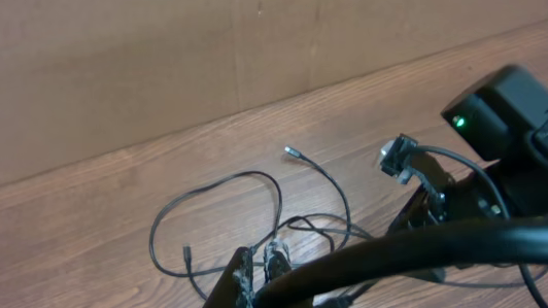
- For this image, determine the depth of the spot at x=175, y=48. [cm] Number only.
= 49.0
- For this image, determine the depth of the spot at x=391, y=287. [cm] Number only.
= 52.3
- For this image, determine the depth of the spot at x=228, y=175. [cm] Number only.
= 60.9
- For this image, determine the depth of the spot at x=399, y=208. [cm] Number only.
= 58.3
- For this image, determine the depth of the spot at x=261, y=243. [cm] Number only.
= 55.2
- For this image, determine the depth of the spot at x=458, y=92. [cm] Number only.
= 70.5
